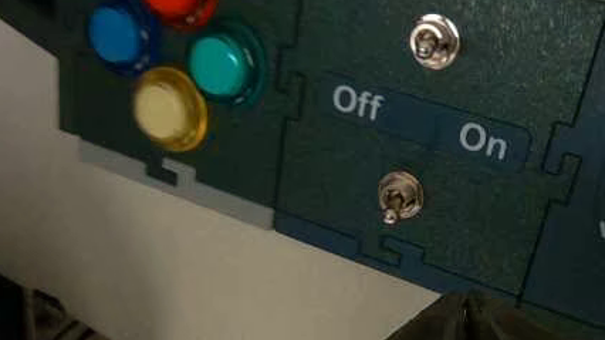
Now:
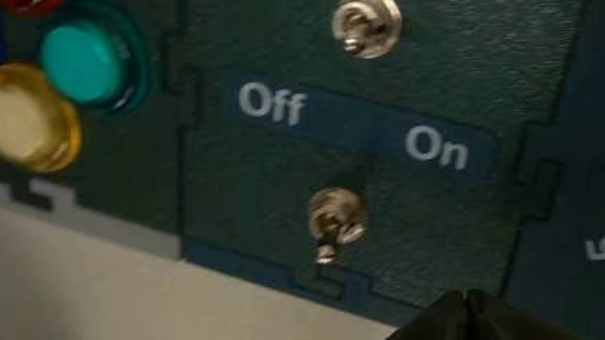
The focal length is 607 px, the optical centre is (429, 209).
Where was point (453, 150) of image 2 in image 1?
[496, 143]
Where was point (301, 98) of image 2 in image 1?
[380, 99]
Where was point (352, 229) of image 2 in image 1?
[412, 206]
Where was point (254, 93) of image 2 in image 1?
[345, 93]
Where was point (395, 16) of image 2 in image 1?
[456, 37]
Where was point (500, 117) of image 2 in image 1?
[534, 118]
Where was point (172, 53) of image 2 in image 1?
[285, 62]
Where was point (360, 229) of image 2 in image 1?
[417, 207]
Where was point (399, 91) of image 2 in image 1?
[456, 96]
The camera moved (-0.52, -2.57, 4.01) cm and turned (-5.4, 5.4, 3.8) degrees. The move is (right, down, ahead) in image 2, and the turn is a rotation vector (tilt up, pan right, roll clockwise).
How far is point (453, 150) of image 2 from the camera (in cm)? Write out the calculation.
Same point in image 1: (496, 143)
Lens distortion: small
With the camera's turn undone = (496, 143) rotated by (5.4, -5.4, -3.8) degrees = (433, 82)
Parallax in y = 82 - 150 = -68 px
Pixels from centre = 82 - 209 = -127 px
Depth = (focal length * move down - pixels from centre * move ahead) / parallax = (607 * (-2.57) - (-127) * 4.01) / (-68) = (-1559.99 - (-509.27)) / (-68) = -1050.72 / (-68) = 15.5 cm
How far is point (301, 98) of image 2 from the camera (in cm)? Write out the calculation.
Same point in image 1: (380, 99)
Lens distortion: small
With the camera's turn undone = (380, 99) rotated by (5.4, -5.4, -3.8) degrees = (311, 42)
Parallax in y = 42 - 98 = -56 px
Pixels from centre = 42 - 209 = -167 px
Depth = (focal length * move down - pixels from centre * move ahead) / parallax = (607 * (-2.57) - (-167) * 4.01) / (-56) = (-1559.99 - (-669.67)) / (-56) = -890.32 / (-56) = 15.9 cm
